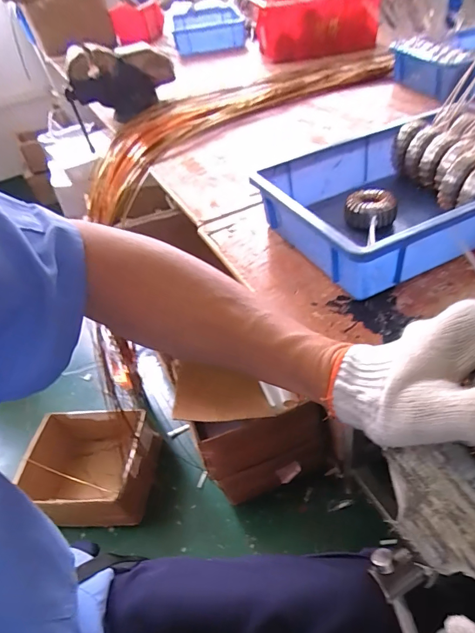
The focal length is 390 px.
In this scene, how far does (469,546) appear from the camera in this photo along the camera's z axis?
6.17 inches

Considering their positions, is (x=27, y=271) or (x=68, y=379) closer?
(x=27, y=271)

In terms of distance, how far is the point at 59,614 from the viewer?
259 mm

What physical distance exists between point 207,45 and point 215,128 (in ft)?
3.13

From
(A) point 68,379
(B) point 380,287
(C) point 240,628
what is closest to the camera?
(C) point 240,628

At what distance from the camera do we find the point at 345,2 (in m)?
1.37

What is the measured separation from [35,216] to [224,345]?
16.0cm

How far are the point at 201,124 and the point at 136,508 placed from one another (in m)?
1.10

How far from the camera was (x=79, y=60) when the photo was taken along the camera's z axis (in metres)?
1.18

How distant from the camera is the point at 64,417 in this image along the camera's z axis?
1.27m

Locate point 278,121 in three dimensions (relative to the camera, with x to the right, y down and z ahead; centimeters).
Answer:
(12.3, -46.1, 110.9)

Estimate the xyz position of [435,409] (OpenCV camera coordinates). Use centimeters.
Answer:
(9.5, 4.4, 16.6)

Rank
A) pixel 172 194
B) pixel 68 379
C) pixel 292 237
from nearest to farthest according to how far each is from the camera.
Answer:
pixel 292 237 → pixel 172 194 → pixel 68 379

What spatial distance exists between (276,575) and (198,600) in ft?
0.28

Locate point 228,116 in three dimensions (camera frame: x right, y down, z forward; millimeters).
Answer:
(0, -481, 1155)

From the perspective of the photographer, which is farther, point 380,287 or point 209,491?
point 209,491

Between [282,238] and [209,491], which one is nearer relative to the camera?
[282,238]

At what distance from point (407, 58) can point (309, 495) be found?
1.15 metres

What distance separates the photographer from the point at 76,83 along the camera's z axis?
122.3cm

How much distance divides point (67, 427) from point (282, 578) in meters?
1.16

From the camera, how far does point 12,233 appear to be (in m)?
0.28

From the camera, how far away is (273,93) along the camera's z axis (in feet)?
3.94

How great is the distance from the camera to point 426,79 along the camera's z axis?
1.02 m
